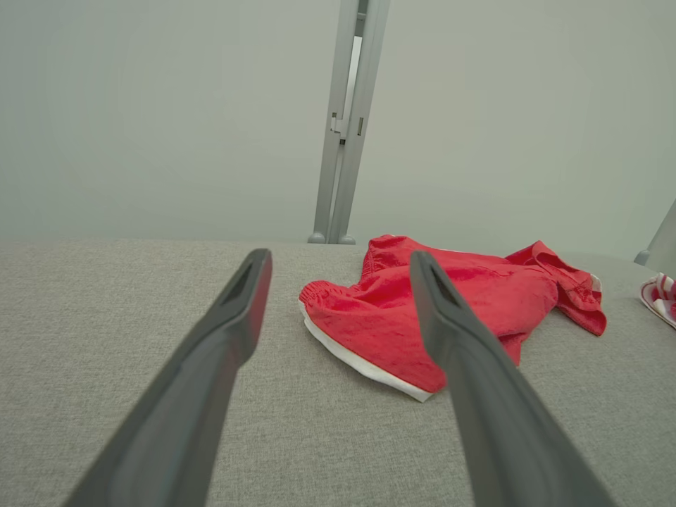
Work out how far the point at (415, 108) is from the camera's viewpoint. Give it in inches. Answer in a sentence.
Seen from the camera, the point at (415, 108) lies at a depth of 27.0 in.

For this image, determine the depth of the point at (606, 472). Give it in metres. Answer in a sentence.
In this image, the depth of the point at (606, 472) is roughly 0.231 m.

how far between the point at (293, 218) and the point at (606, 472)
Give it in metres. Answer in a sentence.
The point at (293, 218) and the point at (606, 472) sit about 0.637 m from each other.

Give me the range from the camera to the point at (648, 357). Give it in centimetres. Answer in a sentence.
Seen from the camera, the point at (648, 357) lies at a depth of 34.7 cm.

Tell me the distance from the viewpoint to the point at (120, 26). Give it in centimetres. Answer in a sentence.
Along the camera's viewing axis, the point at (120, 26) is 52.4 cm out.

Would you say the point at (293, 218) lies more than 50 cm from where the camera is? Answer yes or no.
Yes.

